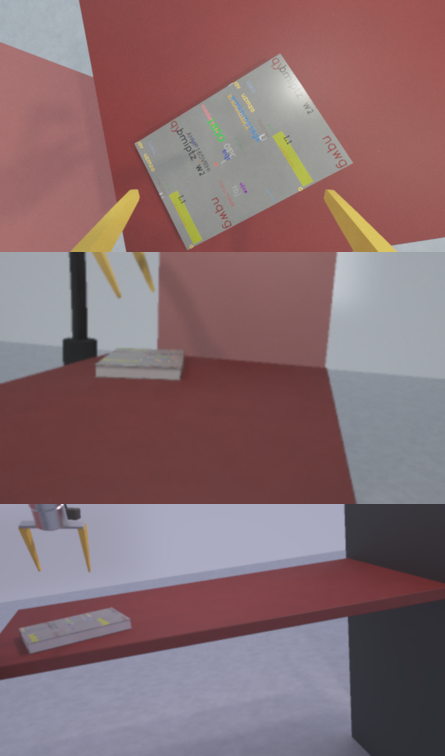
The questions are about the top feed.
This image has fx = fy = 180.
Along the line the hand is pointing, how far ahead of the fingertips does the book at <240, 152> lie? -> Approx. 12.0 cm.
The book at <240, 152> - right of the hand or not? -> Yes.
